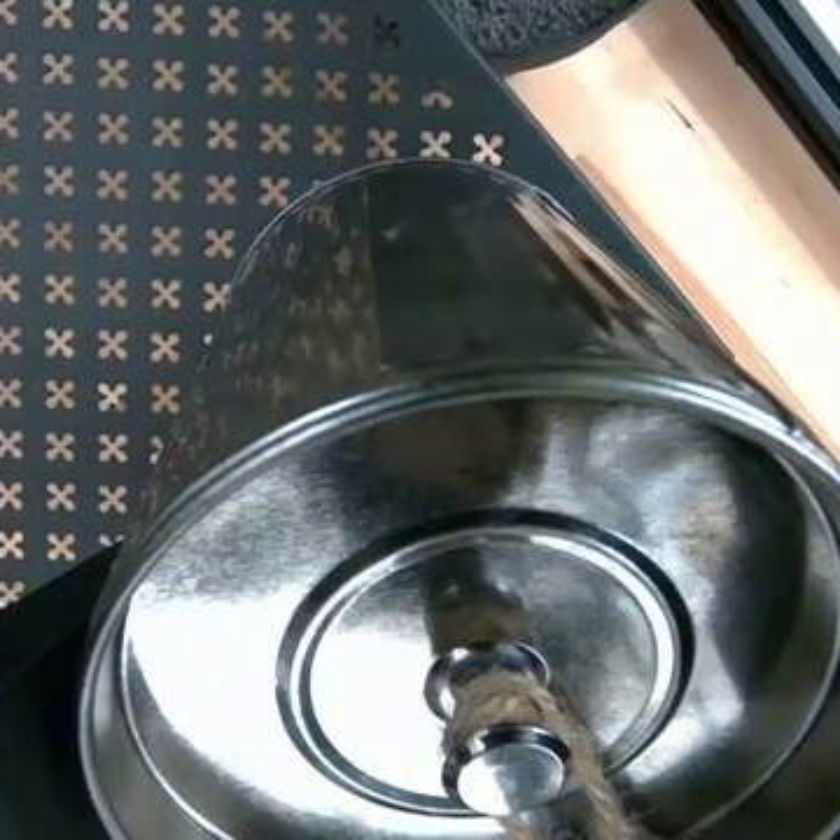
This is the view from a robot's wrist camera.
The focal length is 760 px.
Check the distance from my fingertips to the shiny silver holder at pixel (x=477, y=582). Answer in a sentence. The shiny silver holder at pixel (x=477, y=582) lies roughly 3.0 cm from the fingertips.
